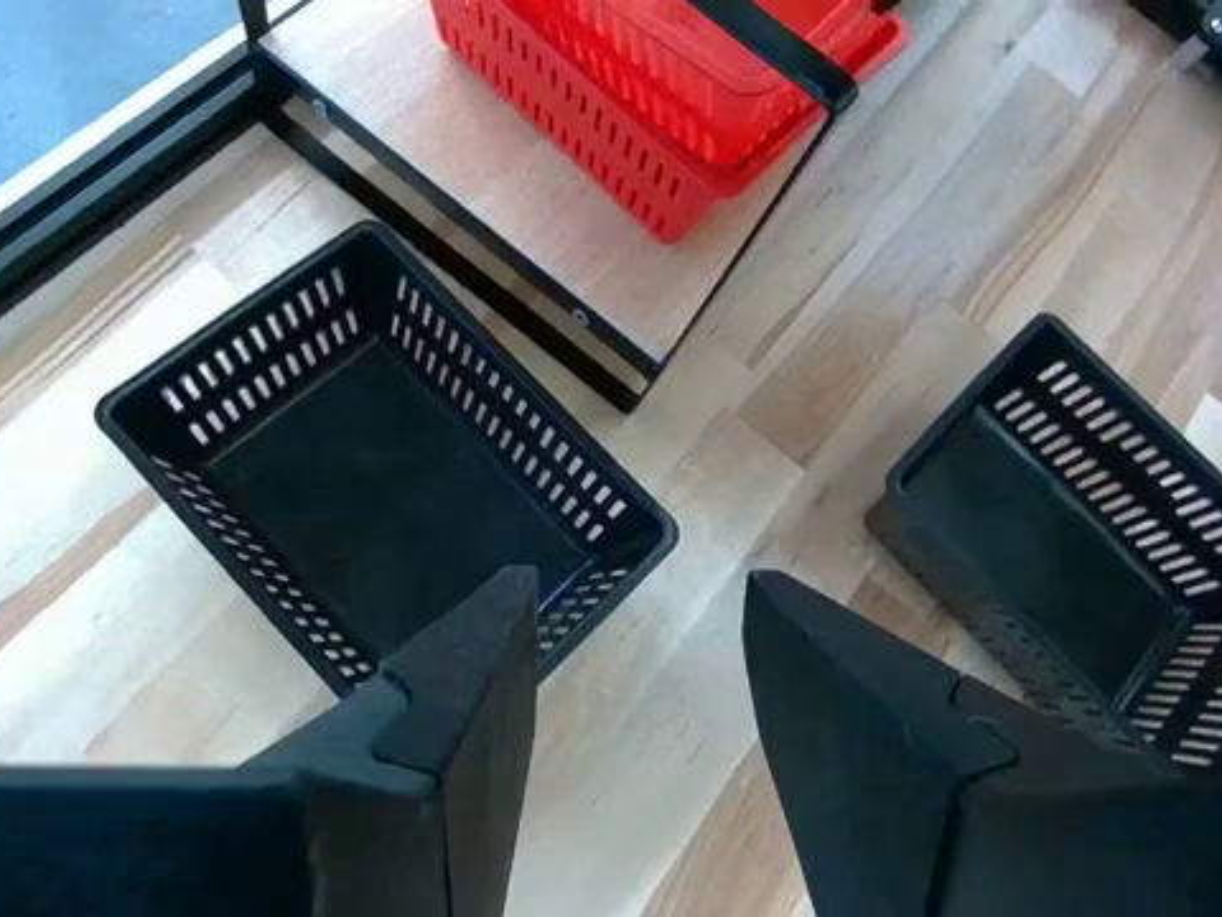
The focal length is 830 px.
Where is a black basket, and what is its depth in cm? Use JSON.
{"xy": [372, 485], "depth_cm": 31.6}
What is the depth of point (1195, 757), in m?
0.30
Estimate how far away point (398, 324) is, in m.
0.32
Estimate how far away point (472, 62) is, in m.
0.32
